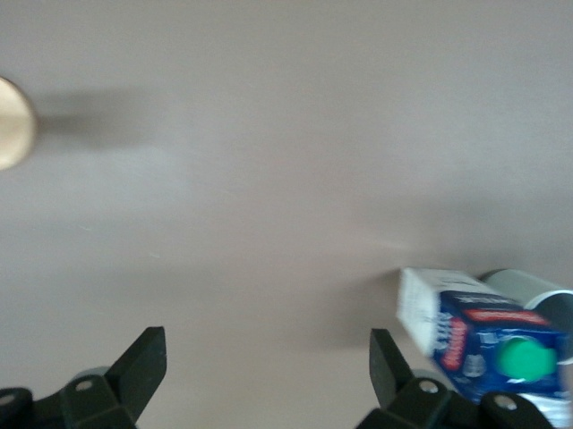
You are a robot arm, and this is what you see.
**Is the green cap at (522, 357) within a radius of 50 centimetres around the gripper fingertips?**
yes

